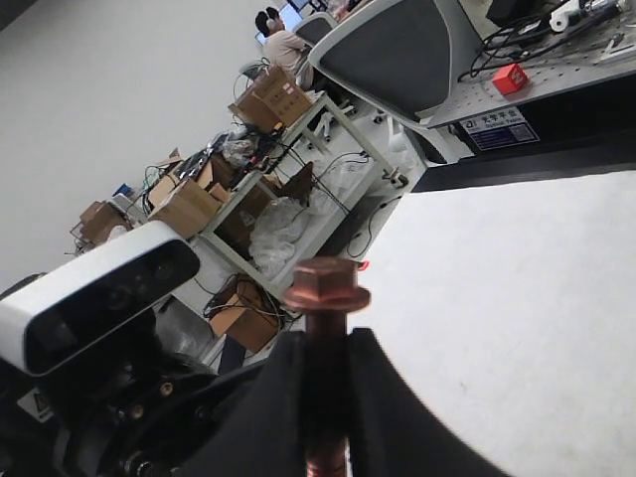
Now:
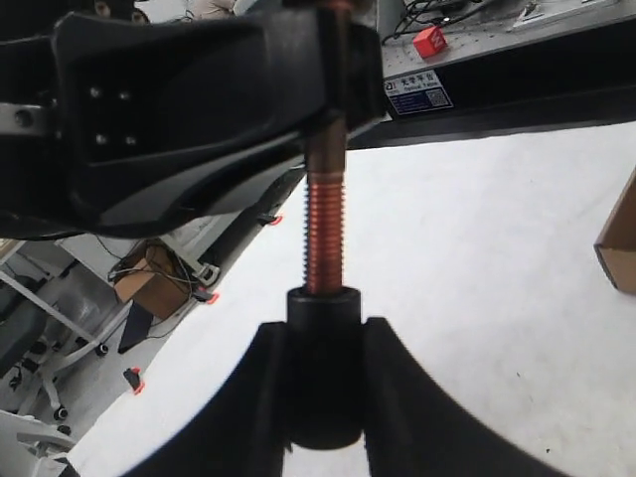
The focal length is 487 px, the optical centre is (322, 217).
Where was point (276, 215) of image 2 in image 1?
[363, 259]
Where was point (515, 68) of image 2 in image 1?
[606, 100]
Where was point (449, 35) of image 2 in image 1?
[530, 69]
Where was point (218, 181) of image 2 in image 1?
moved
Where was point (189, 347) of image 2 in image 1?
hidden
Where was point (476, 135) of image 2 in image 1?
[570, 173]
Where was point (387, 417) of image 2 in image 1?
on the gripper
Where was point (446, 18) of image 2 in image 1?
[525, 51]
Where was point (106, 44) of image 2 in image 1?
moved
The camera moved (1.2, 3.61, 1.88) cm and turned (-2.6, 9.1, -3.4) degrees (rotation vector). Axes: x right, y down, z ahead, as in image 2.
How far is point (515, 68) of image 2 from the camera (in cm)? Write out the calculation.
Match in image 1: (606, 100)
Lens distortion: small
With the camera's turn undone = (606, 100) rotated by (2.6, -9.1, 3.4) degrees = (519, 100)
Disparity in y = 100 - 68 = 32 px
Pixels from centre = 100 - 217 = -117 px
Depth = (focal length × move down - pixels from centre × move ahead) / disparity = (487 × 3.61 - (-117) × 1.88) / 32 = (1758.07 - (-219.96)) / 32 = 1978.03 / 32 = 61.8 cm
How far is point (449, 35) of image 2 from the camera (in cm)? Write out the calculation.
Match in image 1: (530, 69)
Lens distortion: small
With the camera's turn undone = (530, 69) rotated by (2.6, -9.1, 3.4) degrees = (454, 63)
Disparity in y = 63 - 35 = 28 px
Pixels from centre = 63 - 217 = -154 px
Depth = (focal length × move down - pixels from centre × move ahead) / disparity = (487 × 3.61 - (-154) × 1.88) / 28 = (1758.07 - (-289.52)) / 28 = 2047.59 / 28 = 73.1 cm
